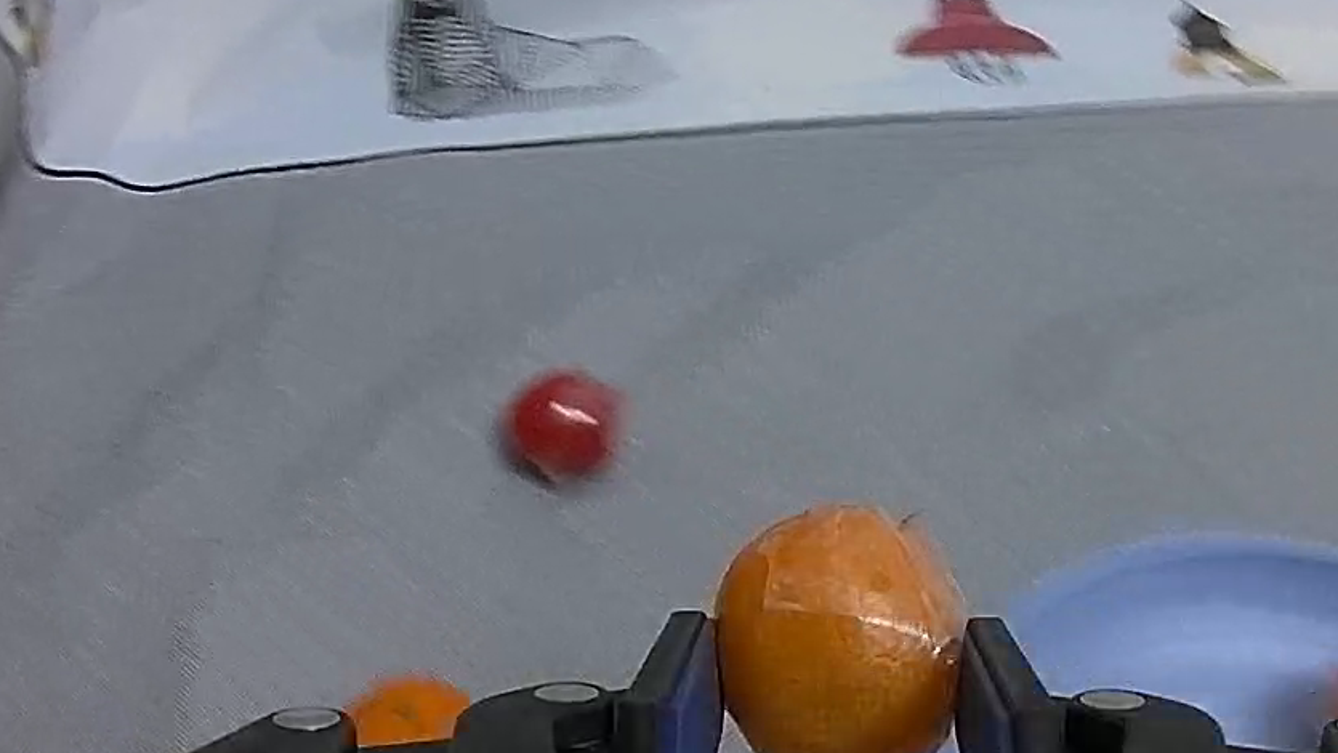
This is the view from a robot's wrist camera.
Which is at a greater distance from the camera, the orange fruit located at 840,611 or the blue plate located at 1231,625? The blue plate.
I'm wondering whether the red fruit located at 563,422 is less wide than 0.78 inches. No.
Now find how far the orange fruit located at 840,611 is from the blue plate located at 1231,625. 8 inches.
